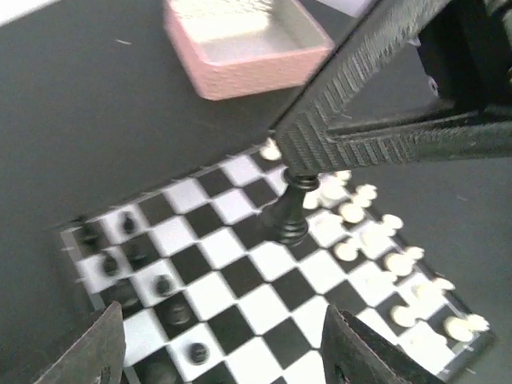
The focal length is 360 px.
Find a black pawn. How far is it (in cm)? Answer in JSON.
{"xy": [161, 378], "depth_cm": 25.3}
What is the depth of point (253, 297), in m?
0.293
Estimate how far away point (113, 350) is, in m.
0.086
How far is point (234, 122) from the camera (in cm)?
42.0
